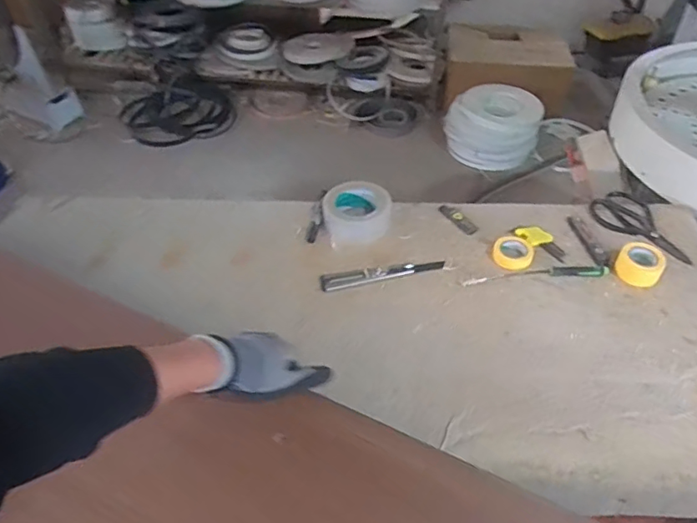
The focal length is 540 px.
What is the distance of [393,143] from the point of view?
2518 millimetres

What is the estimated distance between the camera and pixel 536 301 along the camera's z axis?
31.27 inches

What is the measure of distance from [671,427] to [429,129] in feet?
6.782

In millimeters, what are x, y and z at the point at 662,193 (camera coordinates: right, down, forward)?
(571, -124, 948)

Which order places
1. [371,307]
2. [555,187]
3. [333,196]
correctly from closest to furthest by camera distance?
[371,307]
[333,196]
[555,187]

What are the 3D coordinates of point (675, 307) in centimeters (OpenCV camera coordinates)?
(48.2, 6.7, 76.5)

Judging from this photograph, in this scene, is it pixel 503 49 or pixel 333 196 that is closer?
pixel 333 196

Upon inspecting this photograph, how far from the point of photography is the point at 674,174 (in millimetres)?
927

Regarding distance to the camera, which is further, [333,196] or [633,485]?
[333,196]

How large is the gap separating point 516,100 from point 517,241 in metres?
1.580

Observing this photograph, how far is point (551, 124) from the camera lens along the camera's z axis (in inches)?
98.99

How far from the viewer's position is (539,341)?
2.431 ft

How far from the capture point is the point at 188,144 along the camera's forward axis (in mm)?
2495

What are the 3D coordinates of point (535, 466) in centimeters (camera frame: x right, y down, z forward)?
(22.3, 24.4, 63.1)

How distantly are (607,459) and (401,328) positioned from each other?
30.6 centimetres

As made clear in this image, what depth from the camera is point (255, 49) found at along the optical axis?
258.1 centimetres

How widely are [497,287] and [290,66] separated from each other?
6.919 feet

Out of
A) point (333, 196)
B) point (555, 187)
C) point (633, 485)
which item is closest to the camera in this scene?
point (633, 485)

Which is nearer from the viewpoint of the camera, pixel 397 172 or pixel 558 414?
pixel 558 414

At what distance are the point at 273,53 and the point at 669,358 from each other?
2.321 metres

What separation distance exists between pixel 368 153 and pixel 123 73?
1.159 meters

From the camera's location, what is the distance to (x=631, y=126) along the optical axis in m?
1.021

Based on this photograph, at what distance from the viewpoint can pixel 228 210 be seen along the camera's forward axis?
963 millimetres
